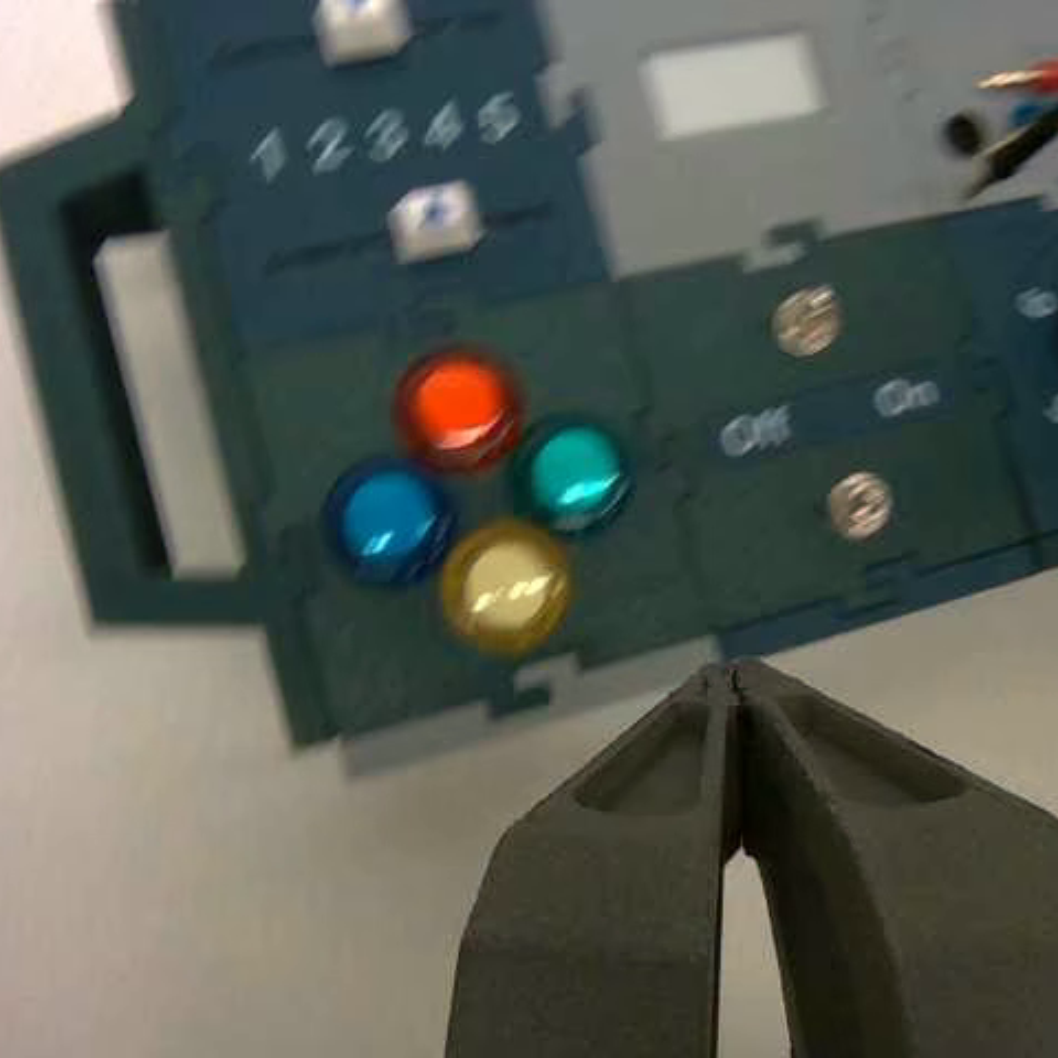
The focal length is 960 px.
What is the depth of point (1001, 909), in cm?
7.2
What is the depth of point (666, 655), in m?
0.25
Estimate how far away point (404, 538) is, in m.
0.23
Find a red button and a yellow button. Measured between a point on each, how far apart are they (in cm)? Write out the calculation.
Red button: at (455, 408), depth ≈ 23.7 cm
Yellow button: at (505, 567), depth ≈ 23.8 cm
Gap across the image ≈ 4.1 cm
Depth gap = 23.8 - 23.7 = 0.1 cm
Straight-line distance = √(gap across the image² + depth gap²) = √(4.1² + 0.1²) = 4.1 cm
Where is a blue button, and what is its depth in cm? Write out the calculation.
Pixel: (389, 508)
Opposite edges: (355, 470), (424, 573)
Apparent size = √((424 - 355)² + (573 - 470)²) = 124 px
True size ≈ 3.0 cm
Distance from the camera = focal length · true size / apparent size = 960 · 3.0 / 124 = 23.2 cm
